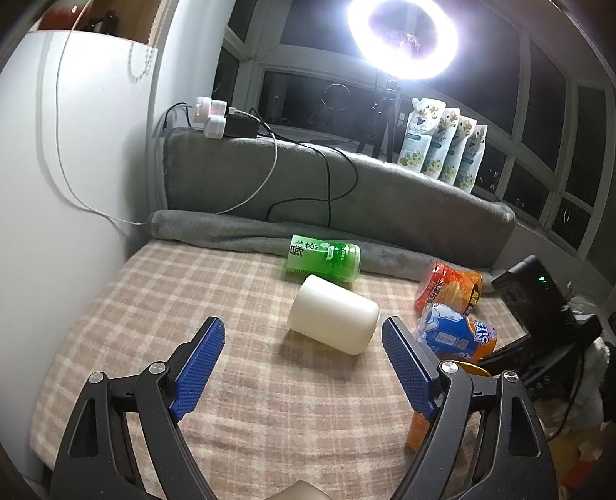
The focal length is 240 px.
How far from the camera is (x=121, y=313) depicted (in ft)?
0.786

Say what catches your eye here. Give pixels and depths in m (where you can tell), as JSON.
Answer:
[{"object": "red-orange can", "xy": [449, 287], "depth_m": 0.322}, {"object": "white wall", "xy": [58, 231]}, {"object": "grey rolled blanket", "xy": [231, 231], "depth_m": 0.406}, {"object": "green bottle", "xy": [325, 260], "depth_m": 0.366}, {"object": "white cup", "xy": [333, 321], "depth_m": 0.247}, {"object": "blue-orange can", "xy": [456, 337], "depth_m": 0.257}]

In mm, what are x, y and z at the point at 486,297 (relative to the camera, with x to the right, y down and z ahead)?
(433, 98, 433)

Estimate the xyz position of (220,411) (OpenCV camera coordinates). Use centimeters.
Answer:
(-7.9, 14.8, 18.0)

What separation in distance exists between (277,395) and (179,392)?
17.5 cm

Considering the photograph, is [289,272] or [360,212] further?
[360,212]

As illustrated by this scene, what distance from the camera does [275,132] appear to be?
100.5cm

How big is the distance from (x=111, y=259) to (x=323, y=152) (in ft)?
1.431

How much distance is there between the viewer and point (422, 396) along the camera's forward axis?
2.57 inches

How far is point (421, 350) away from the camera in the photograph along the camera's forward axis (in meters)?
0.083

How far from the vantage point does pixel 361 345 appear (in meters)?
0.242

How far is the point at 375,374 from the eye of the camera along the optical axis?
0.826ft

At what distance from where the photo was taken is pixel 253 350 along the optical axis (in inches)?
9.99

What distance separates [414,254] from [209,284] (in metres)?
0.377

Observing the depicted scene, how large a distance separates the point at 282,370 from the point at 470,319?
10.51 inches

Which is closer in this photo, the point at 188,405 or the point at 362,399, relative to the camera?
the point at 188,405

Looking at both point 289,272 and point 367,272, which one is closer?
point 289,272

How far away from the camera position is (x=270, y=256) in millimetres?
422
